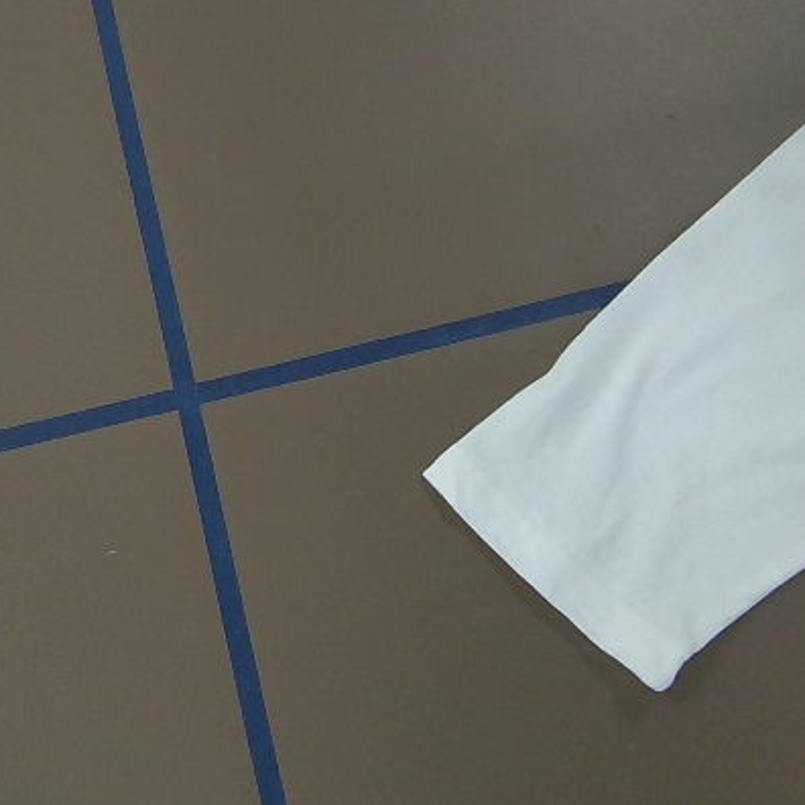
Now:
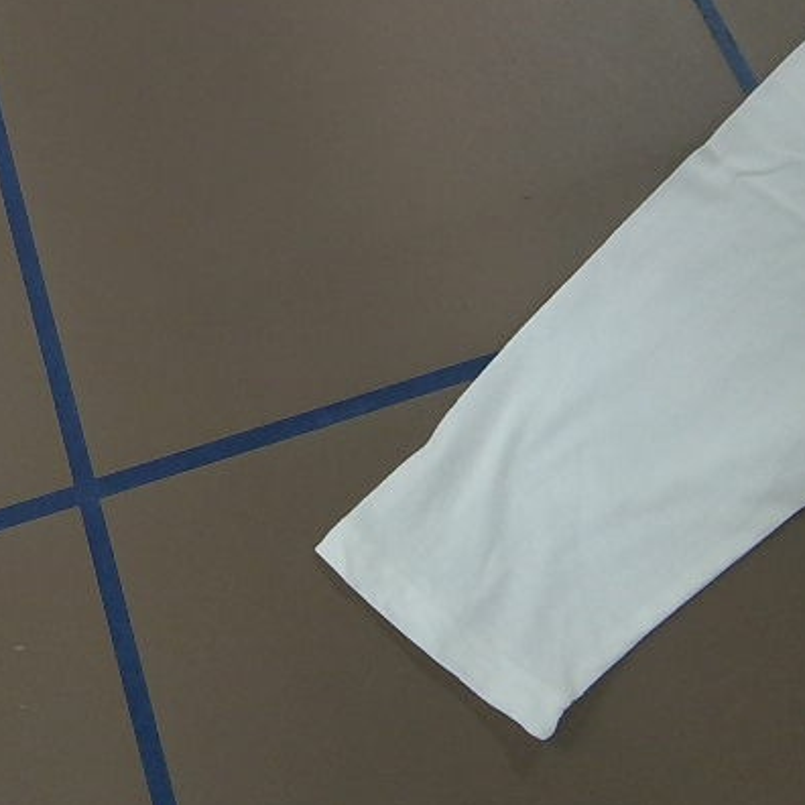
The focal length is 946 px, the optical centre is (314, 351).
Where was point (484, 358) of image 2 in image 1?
[616, 286]
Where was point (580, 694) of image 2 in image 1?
[700, 647]
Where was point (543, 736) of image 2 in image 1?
[659, 688]
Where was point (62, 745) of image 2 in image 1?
[150, 655]
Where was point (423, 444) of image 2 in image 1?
[545, 372]
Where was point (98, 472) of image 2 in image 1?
[199, 377]
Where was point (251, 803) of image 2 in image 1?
[345, 731]
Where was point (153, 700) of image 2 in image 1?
[247, 616]
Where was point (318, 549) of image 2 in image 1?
[426, 474]
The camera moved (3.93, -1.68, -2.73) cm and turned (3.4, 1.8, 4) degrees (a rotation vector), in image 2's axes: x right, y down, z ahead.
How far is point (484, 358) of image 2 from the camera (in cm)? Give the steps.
Match in image 1: (616, 286)
Lens distortion: small
With the camera's turn undone = (616, 286) rotated by (-3.4, -1.8, -4) degrees = (580, 323)
Disparity in x = 580 - 484 = 96 px
Pixels from centre = 580 - 314 = 266 px
Depth = (focal length * move right - pixels from centre * move ahead) / disparity = (946 * 3.93 - 266 * (-2.73)) / 96 = (3717.78 - (-726.18)) / 96 = 4443.96 / 96 = 46.3 cm
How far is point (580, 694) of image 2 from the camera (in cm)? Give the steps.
Match in image 1: (700, 647)
Lens distortion: small
With the camera's turn undone = (700, 647) rotated by (-3.4, -1.8, -4) degrees = (695, 679)
Disparity in x = 695 - 580 = 115 px
Pixels from centre = 695 - 314 = 381 px
Depth = (focal length * move right - pixels from centre * move ahead) / disparity = (946 * 3.93 - 381 * (-2.73)) / 115 = (3717.78 - (-1040.13)) / 115 = 4757.91 / 115 = 41.4 cm
